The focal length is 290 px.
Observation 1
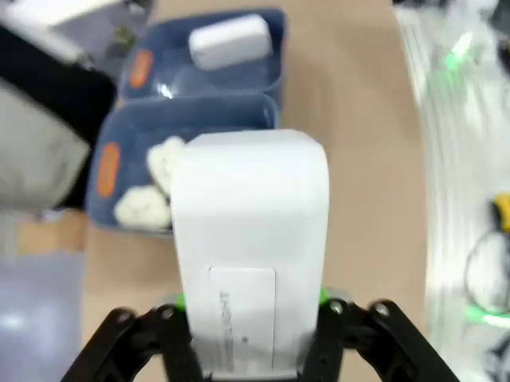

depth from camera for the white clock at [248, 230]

8.2cm or so.

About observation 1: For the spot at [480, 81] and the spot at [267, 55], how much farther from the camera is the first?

It's 8.0cm farther away.

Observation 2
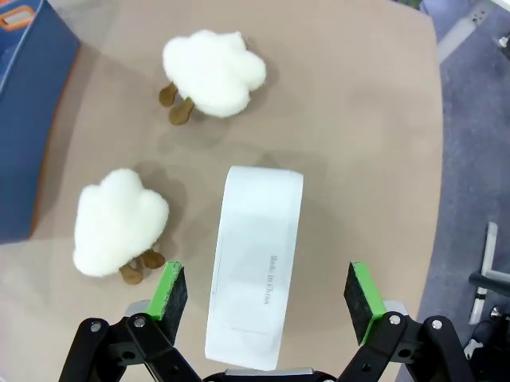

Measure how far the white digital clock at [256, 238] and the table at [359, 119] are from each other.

The distance is about 15.1cm.

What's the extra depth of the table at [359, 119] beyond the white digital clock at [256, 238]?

Approximately 7.4cm.

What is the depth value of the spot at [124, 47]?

Its depth is about 26.5cm.

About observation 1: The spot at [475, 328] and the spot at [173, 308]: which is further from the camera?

The spot at [475, 328] sits farther back.

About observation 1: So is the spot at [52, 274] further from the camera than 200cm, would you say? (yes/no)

No.

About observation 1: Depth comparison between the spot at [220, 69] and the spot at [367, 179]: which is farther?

The spot at [220, 69] is further away.

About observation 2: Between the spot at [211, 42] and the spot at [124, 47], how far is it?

About 12.2cm, straight-line.

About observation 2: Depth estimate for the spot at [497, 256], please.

Roughly 96.7cm.

